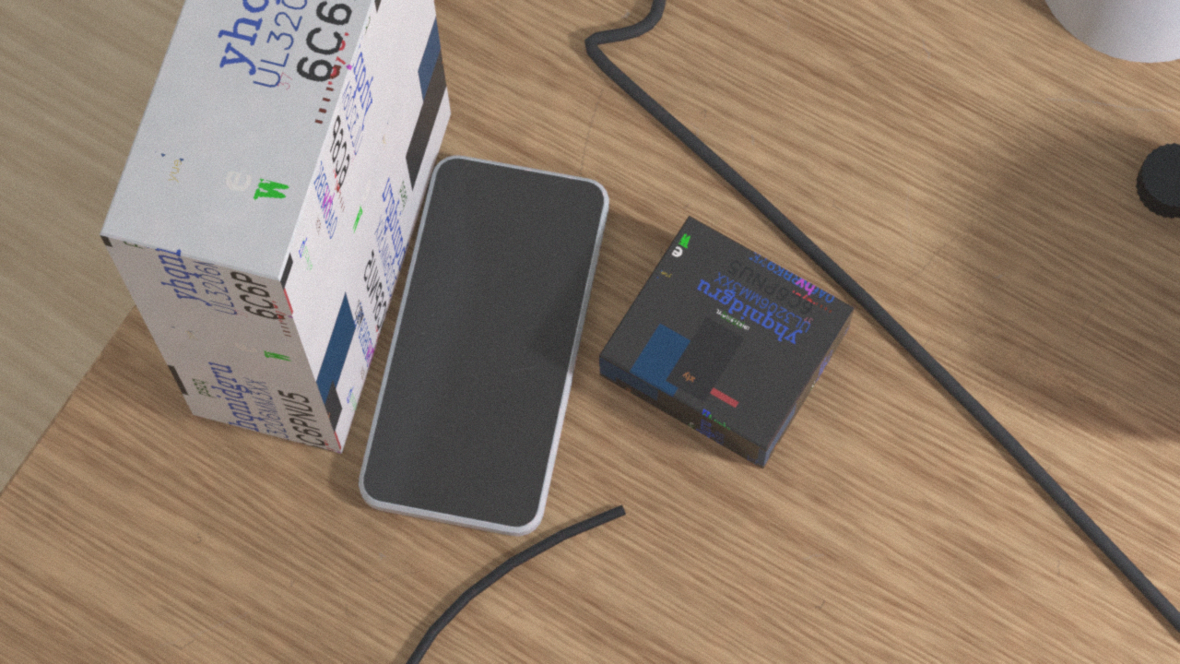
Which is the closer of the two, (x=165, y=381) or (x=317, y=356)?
(x=317, y=356)

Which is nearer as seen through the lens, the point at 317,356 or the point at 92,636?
the point at 317,356

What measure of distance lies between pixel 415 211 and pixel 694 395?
14.3cm

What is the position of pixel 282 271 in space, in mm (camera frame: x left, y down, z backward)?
(101, -20, -835)

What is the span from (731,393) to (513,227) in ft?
0.39

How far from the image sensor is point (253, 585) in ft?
3.29

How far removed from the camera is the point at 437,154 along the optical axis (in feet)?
3.48

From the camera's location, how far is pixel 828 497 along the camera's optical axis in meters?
1.01

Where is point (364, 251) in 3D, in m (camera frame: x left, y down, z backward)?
(0.085, -0.031, -0.961)

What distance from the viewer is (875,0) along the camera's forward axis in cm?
108.4

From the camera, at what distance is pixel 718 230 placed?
1050 millimetres

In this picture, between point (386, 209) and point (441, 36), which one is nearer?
point (386, 209)

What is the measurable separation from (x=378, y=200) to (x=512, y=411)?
0.11 m

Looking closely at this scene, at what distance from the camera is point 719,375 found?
1.00 meters

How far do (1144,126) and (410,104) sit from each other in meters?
0.31

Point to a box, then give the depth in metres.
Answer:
[279,201], 0.843 metres

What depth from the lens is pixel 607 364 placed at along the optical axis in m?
1.01

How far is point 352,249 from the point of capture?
0.94 metres
